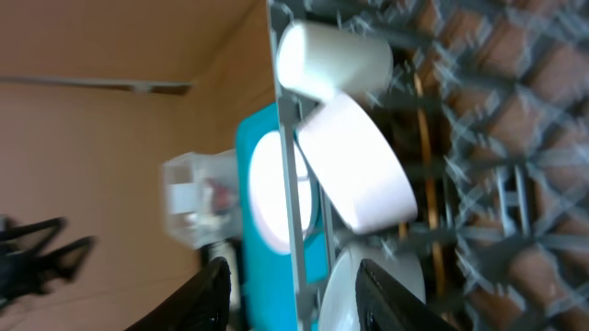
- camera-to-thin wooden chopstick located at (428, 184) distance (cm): 25.0
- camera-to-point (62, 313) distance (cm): 87.9
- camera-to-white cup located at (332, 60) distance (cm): 24.6
